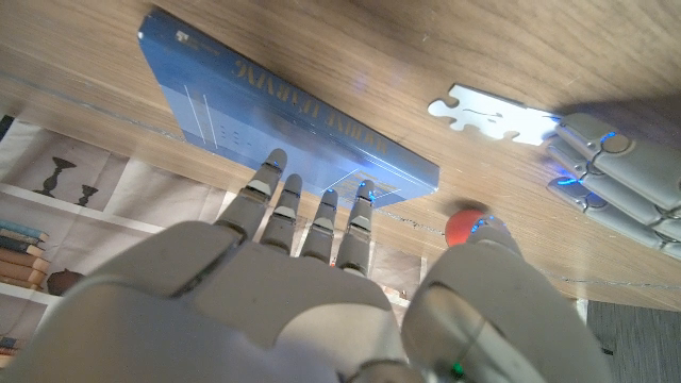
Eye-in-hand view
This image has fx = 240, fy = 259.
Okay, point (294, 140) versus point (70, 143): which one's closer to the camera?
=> Point (294, 140).
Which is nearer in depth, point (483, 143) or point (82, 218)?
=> Point (483, 143).
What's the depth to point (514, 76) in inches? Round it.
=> 5 inches.
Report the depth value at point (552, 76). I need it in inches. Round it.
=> 5 inches.
